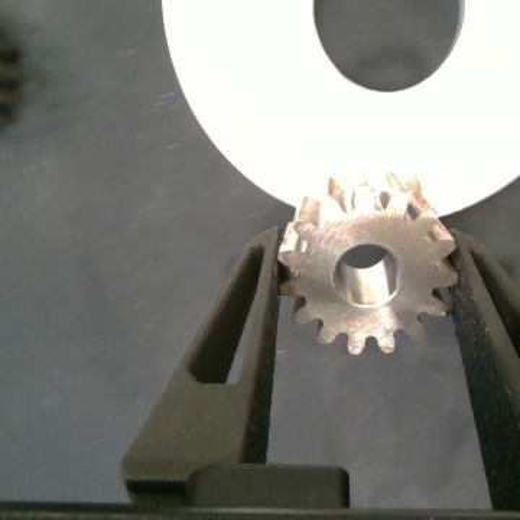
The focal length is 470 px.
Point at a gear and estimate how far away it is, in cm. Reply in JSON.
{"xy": [367, 295], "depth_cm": 11.8}
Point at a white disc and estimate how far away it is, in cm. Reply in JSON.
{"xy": [457, 132], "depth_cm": 15.6}
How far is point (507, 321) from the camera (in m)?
0.095
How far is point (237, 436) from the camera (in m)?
0.068
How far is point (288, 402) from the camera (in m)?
0.193
